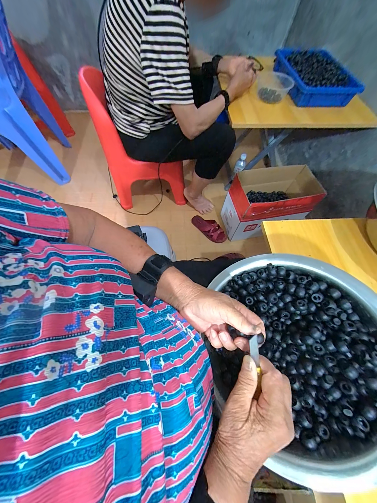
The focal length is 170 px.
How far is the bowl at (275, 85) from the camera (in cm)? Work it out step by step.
Edges: (257, 85), (294, 85)
Real span ≈ 16.2 cm
Span in the image = 294 − 257 = 37 px
Depth = focal length × real span ÷ span in the image = 170 × 16.2 ÷ 37 = 74.4 cm
